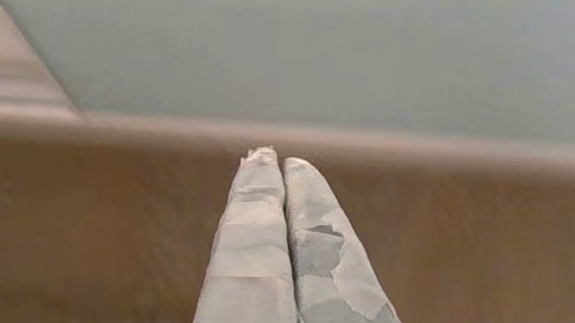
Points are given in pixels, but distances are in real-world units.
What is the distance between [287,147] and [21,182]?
442mm

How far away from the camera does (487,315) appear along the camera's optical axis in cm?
83.9

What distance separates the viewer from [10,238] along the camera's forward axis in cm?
81.1

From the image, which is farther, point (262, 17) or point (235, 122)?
point (235, 122)

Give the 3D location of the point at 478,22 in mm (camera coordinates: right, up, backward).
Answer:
(185, 135, -562)

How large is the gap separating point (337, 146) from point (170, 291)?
0.341m

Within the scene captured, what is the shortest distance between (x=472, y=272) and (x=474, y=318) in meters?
0.070

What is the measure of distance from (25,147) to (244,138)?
374mm

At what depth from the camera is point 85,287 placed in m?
0.793

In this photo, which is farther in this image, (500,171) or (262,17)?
(500,171)

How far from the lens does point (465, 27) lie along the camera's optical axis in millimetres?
572

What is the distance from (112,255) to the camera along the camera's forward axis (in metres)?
0.815

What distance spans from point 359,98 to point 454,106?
0.122m

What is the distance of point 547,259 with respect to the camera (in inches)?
34.58

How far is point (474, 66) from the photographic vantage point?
0.635 m

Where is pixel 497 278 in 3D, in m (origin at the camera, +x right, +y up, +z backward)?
(0.322, -0.183, -0.860)

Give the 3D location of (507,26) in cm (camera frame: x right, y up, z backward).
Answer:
(21.5, 13.2, -56.7)

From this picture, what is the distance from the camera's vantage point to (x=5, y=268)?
0.793 m

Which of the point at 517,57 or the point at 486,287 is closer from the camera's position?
the point at 517,57

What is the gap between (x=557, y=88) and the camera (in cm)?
67.0

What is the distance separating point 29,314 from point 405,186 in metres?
0.627
